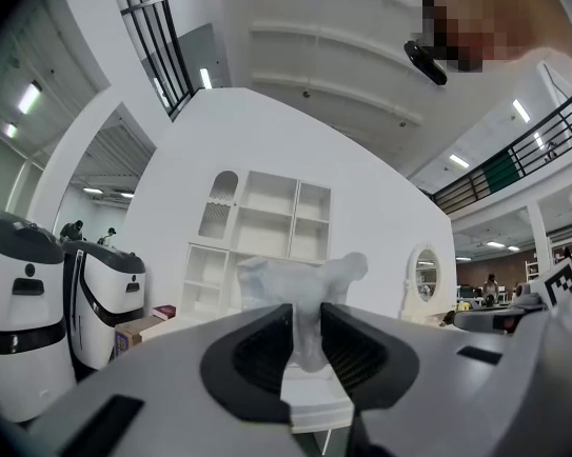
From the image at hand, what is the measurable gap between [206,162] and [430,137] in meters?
6.356

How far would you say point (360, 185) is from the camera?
1551mm

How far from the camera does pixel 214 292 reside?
1188 millimetres

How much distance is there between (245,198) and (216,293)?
2.628ft

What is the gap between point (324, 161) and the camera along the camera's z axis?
1600 mm

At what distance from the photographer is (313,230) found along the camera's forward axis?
1.370 metres

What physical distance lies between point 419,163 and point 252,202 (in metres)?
6.119

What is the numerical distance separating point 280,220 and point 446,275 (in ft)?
6.640

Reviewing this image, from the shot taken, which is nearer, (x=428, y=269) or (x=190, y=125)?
(x=428, y=269)

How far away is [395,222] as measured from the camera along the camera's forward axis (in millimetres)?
1465

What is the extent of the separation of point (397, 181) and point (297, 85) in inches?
166.40

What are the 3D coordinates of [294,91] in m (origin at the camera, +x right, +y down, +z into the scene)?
(0.157, -4.064, 3.826)

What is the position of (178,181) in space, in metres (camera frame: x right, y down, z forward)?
(-1.096, -0.470, 1.443)

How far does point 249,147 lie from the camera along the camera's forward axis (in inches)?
62.50

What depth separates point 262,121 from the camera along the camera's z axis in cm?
172.8

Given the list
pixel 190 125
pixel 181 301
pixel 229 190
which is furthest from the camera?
pixel 190 125

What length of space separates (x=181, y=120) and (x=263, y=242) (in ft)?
6.684

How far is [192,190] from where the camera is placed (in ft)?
4.661

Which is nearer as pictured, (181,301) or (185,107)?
(181,301)

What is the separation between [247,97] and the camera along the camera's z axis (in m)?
1.885

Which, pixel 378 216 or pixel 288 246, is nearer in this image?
pixel 288 246

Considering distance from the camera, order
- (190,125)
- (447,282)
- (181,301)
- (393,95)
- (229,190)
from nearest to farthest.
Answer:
(181,301)
(229,190)
(447,282)
(190,125)
(393,95)

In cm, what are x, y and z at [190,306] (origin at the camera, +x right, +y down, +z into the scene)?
(-71.2, 57.1, 102.4)
